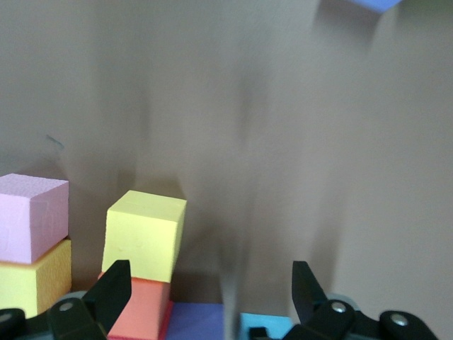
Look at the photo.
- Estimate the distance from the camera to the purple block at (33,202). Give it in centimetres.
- 23.6 centimetres
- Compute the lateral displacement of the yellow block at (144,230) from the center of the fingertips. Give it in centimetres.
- 6.0 centimetres to the left
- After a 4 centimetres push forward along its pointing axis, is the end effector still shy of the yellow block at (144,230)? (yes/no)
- yes
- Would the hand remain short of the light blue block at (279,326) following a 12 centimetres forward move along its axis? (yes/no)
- yes
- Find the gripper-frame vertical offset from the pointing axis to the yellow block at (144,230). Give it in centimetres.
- 0.9 centimetres up
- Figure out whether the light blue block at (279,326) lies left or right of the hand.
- right
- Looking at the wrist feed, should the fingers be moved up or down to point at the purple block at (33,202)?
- up
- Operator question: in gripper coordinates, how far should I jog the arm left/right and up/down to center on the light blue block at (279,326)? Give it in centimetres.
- 7.0 centimetres to the right, then 13.5 centimetres down
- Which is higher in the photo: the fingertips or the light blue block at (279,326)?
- the fingertips
